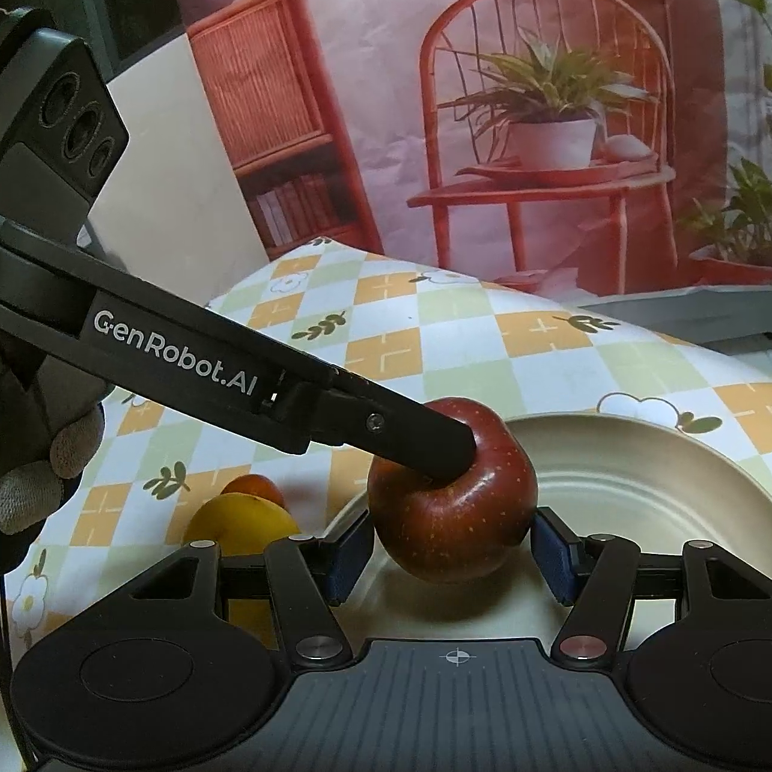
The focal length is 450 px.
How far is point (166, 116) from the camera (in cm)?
73.7
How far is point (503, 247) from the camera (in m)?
0.74
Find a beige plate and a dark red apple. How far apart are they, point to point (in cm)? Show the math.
Beige plate: at (644, 483), depth ≈ 17.7 cm
Dark red apple: at (458, 531), depth ≈ 12.2 cm
Offset across the image ≈ 8.0 cm
Depth offset = 17.7 − 12.2 = 5.5 cm
Distance = √(offset across the image² + depth offset²) = √(8.0² + 5.5²) = 9.7 cm
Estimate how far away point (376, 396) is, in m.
0.10
